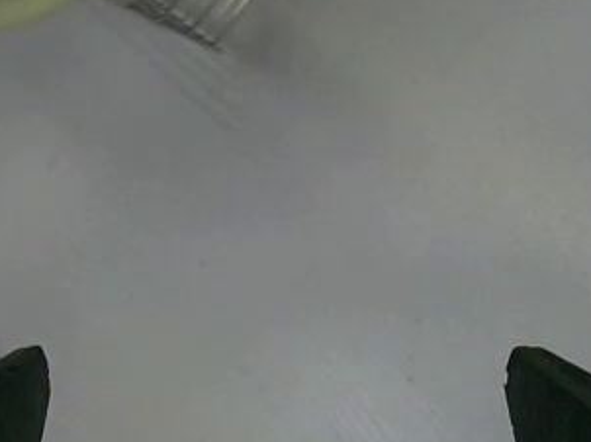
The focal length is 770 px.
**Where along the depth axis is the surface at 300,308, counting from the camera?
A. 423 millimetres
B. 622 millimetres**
A

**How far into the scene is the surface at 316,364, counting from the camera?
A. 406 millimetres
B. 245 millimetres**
A

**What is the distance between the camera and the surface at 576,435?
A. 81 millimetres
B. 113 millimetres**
B

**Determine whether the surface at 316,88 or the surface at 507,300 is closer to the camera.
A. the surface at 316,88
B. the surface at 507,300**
B

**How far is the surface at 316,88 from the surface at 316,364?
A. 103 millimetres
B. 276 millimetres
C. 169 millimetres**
C

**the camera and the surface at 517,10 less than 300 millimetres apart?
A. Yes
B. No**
B

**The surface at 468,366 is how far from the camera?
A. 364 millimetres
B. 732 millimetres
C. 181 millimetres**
A

